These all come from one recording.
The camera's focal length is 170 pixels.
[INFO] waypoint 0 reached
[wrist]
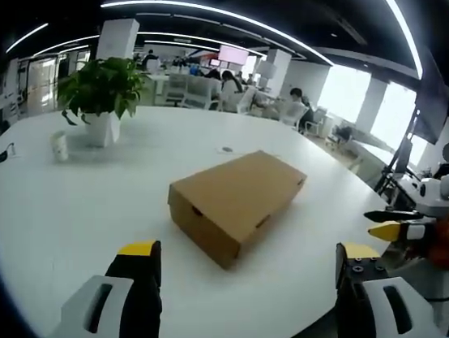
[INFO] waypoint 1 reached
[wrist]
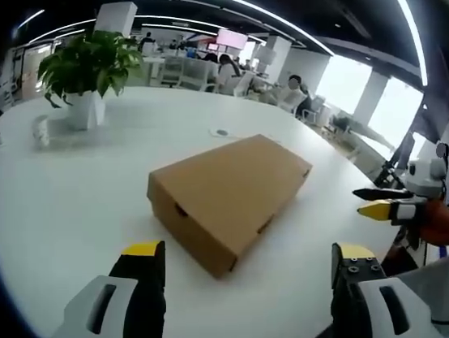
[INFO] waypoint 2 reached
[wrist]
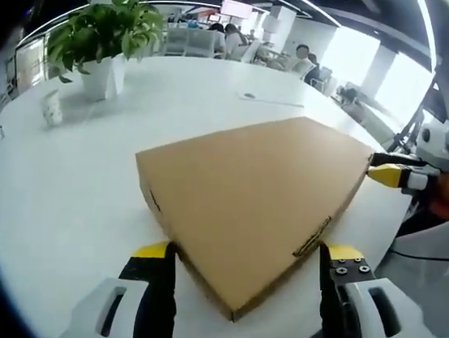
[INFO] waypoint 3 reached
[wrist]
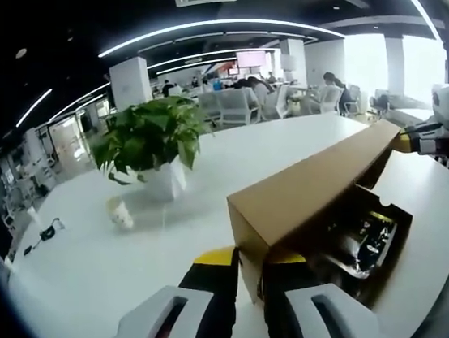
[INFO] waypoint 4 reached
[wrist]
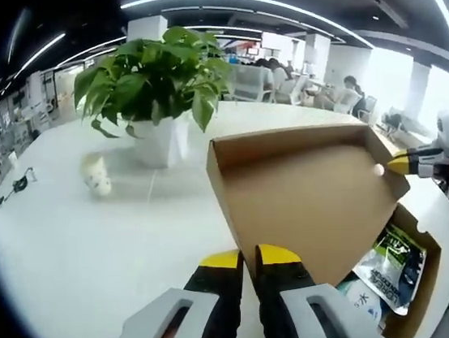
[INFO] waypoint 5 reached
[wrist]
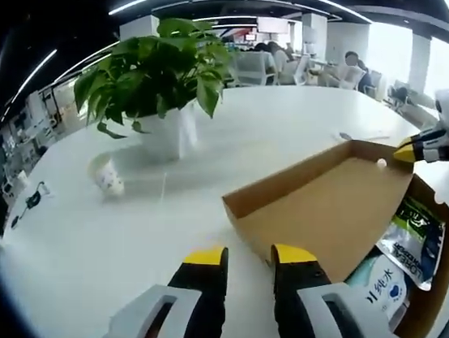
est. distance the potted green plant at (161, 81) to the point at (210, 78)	0.11 meters
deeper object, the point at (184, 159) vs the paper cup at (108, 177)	The point at (184, 159)
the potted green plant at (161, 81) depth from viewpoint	0.26 meters
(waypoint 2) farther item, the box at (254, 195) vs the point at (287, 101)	The point at (287, 101)
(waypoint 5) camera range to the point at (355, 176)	0.23 meters
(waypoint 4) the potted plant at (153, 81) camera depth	0.25 meters
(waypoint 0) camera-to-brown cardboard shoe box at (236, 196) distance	0.28 meters
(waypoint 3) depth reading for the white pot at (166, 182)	0.48 meters
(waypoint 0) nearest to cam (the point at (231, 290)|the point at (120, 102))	The point at (231, 290)
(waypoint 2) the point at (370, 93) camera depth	3.13 meters
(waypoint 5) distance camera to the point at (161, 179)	0.35 meters
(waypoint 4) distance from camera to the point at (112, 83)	0.21 meters
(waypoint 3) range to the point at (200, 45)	4.73 meters
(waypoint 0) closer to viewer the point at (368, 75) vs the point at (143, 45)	The point at (368, 75)
